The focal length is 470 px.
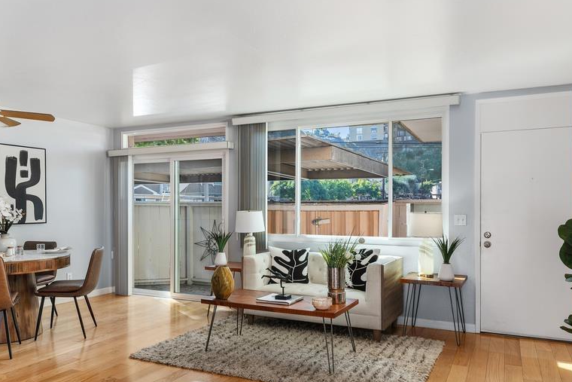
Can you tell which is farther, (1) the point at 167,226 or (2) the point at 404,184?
(1) the point at 167,226

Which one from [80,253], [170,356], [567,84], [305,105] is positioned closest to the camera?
[170,356]

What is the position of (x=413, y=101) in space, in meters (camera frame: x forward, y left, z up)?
(4.86, -1.30, 0.90)

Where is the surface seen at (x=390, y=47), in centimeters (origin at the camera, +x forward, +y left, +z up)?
(344, -74, 102)

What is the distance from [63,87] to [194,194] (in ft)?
7.40

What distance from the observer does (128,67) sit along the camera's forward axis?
3.89 meters

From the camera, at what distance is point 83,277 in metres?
6.20

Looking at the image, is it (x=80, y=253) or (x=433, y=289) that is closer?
(x=433, y=289)

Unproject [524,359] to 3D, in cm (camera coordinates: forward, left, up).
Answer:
(376, -197, -139)

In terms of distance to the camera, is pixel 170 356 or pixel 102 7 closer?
pixel 102 7

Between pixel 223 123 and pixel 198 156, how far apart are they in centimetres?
56

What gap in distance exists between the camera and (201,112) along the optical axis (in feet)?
18.7

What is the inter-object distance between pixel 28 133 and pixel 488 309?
5.49 meters

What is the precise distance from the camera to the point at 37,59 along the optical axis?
367 cm

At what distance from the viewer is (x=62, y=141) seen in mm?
6066

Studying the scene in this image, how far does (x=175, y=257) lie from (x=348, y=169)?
2691mm

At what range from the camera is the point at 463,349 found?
4.02m

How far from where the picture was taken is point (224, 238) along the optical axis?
5730mm

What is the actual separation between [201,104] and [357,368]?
328 centimetres

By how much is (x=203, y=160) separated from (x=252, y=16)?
11.4ft

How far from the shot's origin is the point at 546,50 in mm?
3525

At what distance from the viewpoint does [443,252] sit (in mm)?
4465

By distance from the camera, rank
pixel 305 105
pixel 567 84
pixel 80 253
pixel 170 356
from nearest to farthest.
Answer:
pixel 170 356, pixel 567 84, pixel 305 105, pixel 80 253
